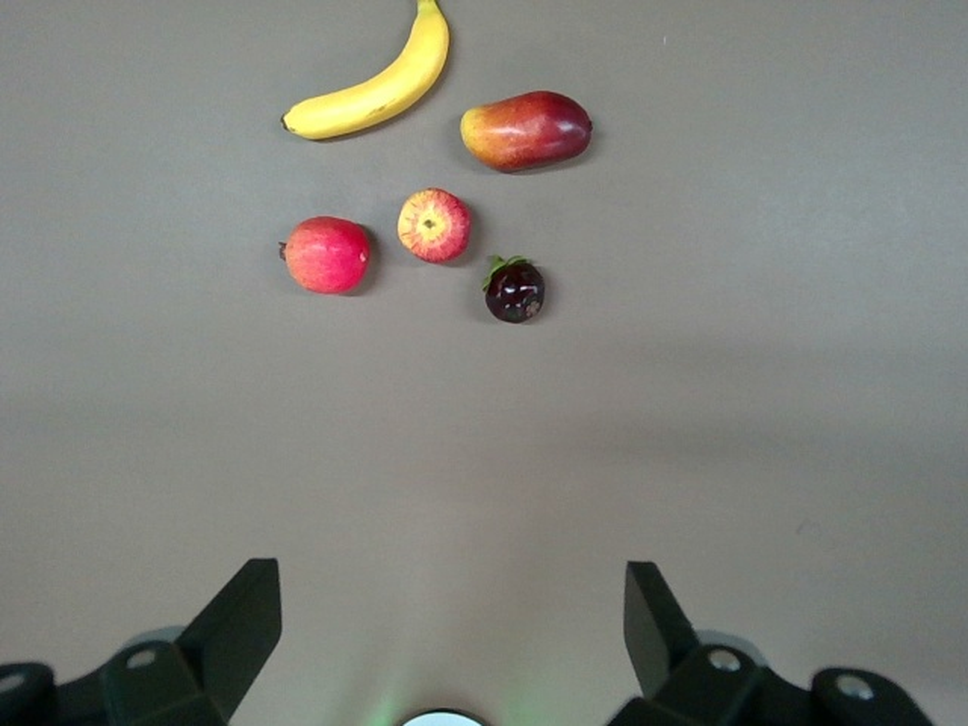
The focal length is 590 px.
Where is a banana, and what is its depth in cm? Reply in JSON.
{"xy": [371, 86], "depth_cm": 55.0}
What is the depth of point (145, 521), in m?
0.690
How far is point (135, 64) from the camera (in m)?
0.594
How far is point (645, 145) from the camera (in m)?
0.580
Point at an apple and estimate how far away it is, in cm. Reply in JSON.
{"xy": [436, 226], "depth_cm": 54.3}
